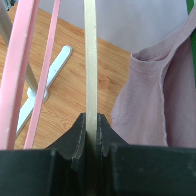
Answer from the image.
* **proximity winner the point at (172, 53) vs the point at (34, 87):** The point at (172, 53)
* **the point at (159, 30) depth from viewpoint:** 49.5 cm
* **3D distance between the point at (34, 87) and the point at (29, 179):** 44.1 cm
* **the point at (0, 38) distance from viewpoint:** 57.9 cm
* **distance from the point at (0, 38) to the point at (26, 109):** 28.3 cm
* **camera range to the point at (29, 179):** 3.0 cm
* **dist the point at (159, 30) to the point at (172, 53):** 29.9 cm
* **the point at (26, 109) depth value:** 48.6 cm
